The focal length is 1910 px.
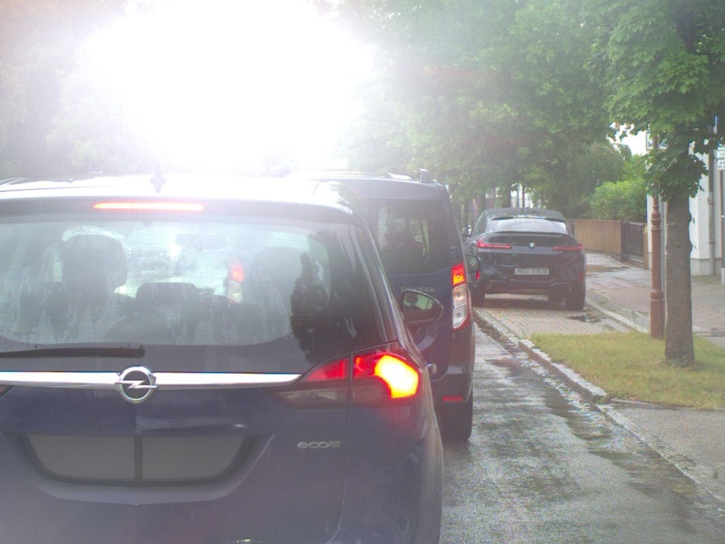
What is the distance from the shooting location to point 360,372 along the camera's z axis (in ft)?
18.0

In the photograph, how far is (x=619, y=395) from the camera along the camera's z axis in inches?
606

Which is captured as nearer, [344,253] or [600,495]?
[344,253]

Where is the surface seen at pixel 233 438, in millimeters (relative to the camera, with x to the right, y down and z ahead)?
(-361, 461, 5357)

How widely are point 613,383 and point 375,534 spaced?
11.2 metres

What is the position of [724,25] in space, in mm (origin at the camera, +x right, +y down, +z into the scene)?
(3597, -2433, 18959)

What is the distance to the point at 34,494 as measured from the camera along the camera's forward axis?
5.39 meters

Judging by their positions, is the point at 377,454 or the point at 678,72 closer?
the point at 377,454

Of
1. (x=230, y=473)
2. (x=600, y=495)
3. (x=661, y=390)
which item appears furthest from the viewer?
(x=661, y=390)

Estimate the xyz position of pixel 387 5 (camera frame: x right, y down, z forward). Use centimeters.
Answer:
(56, -597, 4314)

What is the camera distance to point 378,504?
542 cm

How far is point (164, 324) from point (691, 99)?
38.3 ft

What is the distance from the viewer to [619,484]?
36.8 ft

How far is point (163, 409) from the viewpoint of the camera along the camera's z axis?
17.7 ft

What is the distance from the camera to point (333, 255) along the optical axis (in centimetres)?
541

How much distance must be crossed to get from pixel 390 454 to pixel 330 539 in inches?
11.5

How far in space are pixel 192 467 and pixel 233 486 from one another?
0.13 m

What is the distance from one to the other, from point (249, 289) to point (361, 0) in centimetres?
3647

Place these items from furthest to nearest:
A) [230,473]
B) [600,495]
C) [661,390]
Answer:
[661,390]
[600,495]
[230,473]

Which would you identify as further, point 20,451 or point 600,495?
point 600,495

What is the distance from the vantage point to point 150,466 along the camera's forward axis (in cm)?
545

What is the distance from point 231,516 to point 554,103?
1508 inches

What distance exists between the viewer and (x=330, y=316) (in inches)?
221
